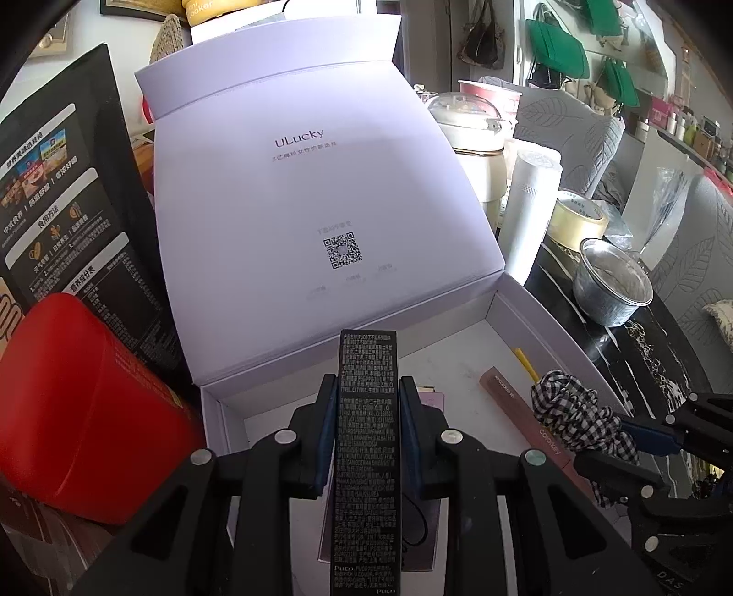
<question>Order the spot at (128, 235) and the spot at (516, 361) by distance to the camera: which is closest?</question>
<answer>spot at (128, 235)</answer>
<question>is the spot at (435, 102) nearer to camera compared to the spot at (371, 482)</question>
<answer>no</answer>
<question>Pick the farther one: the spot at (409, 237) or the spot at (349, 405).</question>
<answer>spot at (409, 237)</answer>
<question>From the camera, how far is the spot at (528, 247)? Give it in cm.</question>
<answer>21.7</answer>
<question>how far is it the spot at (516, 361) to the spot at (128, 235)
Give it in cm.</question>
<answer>28.9</answer>
